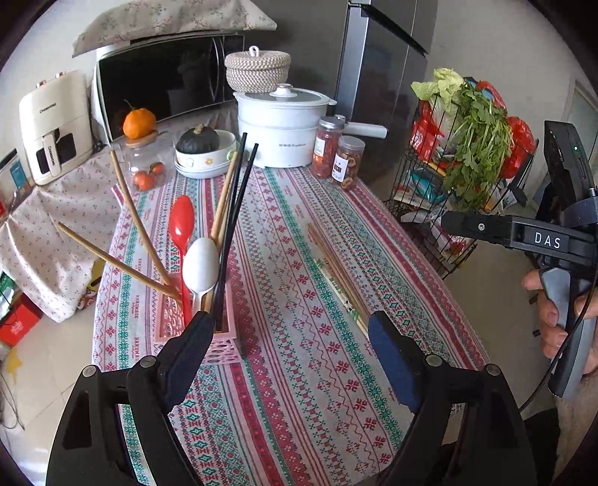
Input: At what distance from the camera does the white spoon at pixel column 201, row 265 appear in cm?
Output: The distance between the lens and the white spoon at pixel column 201, row 265 is 19.6 cm.
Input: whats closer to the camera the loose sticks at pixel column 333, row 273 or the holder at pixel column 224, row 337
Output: In this photo, of the loose sticks at pixel column 333, row 273 and the holder at pixel column 224, row 337, the one closer to the camera is the holder.
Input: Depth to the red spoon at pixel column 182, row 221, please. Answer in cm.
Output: The range from the camera to the red spoon at pixel column 182, row 221 is 18.3 cm.
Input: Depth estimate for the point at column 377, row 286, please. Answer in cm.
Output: The distance between the lens and the point at column 377, row 286 is 35.0 cm.
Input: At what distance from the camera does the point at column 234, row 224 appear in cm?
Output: The point at column 234, row 224 lies at roughly 21.2 cm from the camera.
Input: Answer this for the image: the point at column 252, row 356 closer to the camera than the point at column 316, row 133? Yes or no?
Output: yes
